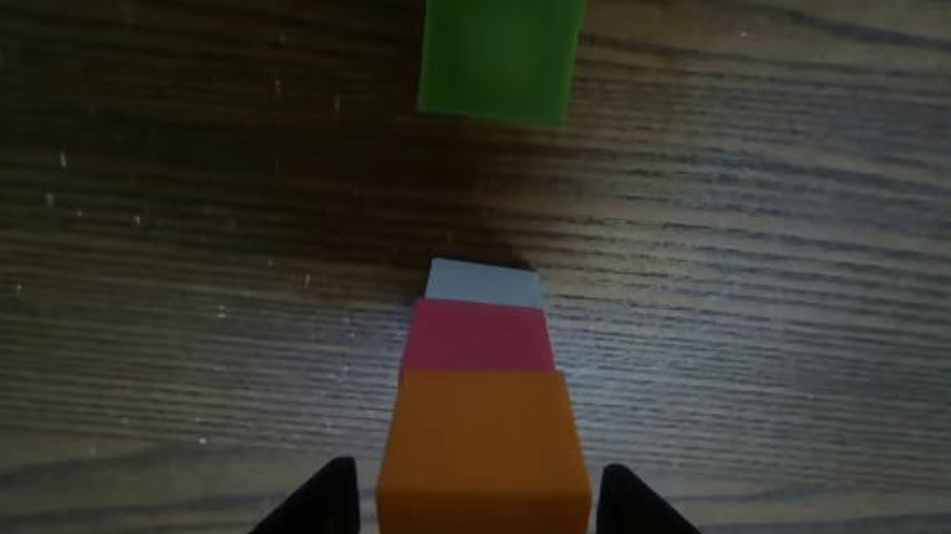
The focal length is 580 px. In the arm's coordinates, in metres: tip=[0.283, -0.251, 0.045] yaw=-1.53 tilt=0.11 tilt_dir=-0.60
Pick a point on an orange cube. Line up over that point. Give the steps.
Orange cube: pixel (484, 533)
Going straight down, the gripper lands at: (471, 339)
Error right in the picture ≈ 0.002 m
Error up in the picture ≈ 0.013 m (measured in the arm's xy plane; from this camera angle, the point appears below the landing spot)
Picture right, in the arm's axes = (cos(yaw), sin(yaw)) = (cos(-1.53), sin(-1.53)) = (0.041, -0.999)
Picture up, in the arm's axes = (-sin(yaw), cos(yaw)) = (0.999, 0.041)
Move = error right × picture right + error up × picture up = 0.002 × (0.041, -0.999) + 0.013 × (0.999, 0.041) = (0.013, -0.001) m
New position = tip + move = (0.283, -0.251) + (0.013, -0.001) = (0.296, -0.252) m
Length of the move = √(0.013² + (-0.001)²) = 0.013 m
Lined up before moving (within 0.02 m)? 0.013 < 0.02, so yes
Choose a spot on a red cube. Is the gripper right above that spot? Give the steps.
Red cube: pixel (479, 335)
Going straight down, the gripper lands at: (471, 339)
Error right in the picture ≈ 0.001 m
Error up in the picture ≈ 0.022 m
Picture right, in the arm's axes = (cos(yaw), sin(yaw)) = (cos(-1.53), sin(-1.53)) = (0.041, -0.999)
Picture up, in the arm's axes = (-sin(yaw), cos(yaw)) = (0.999, 0.041)
Move = error right × picture right + error up × picture up = 0.001 × (0.041, -0.999) + 0.022 × (0.999, 0.041) = (0.022, 0.000) m
New position = tip + move = (0.283, -0.251) + (0.022, 0.000) = (0.305, -0.251) m
Length of the move = √(0.022² + 0.000²) = 0.022 m
Lined up (within 0.02 m)? 0.022 ≥ 0.02, so no
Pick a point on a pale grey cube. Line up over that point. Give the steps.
Pale grey cube: pixel (484, 285)
Going straight down, the gripper lands at: (471, 339)
Error right in the picture ≈ 0.003 m
Error up in the picture ≈ 0.020 m
Picture right, in the arm's axes = (cos(yaw), sin(yaw)) = (cos(-1.53), sin(-1.53)) = (0.041, -0.999)
Picture up, in the arm's axes = (-sin(yaw), cos(yaw)) = (0.999, 0.041)
Move = error right × picture right + error up × picture up = 0.003 × (0.041, -0.999) + 0.020 × (0.999, 0.041) = (0.020, -0.002) m
New position = tip + move = (0.283, -0.251) + (0.020, -0.002) = (0.303, -0.253) m
Length of the move = √(0.020² + (-0.002)²) = 0.02010 m
Lined up before moving (within 0.02 m)? 0.02010 ≥ 0.02, so no
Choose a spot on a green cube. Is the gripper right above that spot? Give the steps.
Green cube: pixel (502, 40)
Going straight down, the gripper lands at: (471, 339)
Error right in the picture ≈ 0.006 m
Error up in the picture ≈ 0.071 m
Picture right, in the arm's axes = (cos(yaw), sin(yaw)) = (cos(-1.53), sin(-1.53)) = (0.041, -0.999)
Picture up, in the arm's axes = (-sin(yaw), cos(yaw)) = (0.999, 0.041)
Move = error right × picture right + error up × picture up = 0.006 × (0.041, -0.999) + 0.071 × (0.999, 0.041) = (0.071, -0.003) m
New position = tip + move = (0.283, -0.251) + (0.071, -0.003) = (0.354, -0.254) m
Length of the move = √(0.071² + (-0.003)²) = 0.071 m
Lined up (within 0.02 m)? 0.071 ≥ 0.02, so no
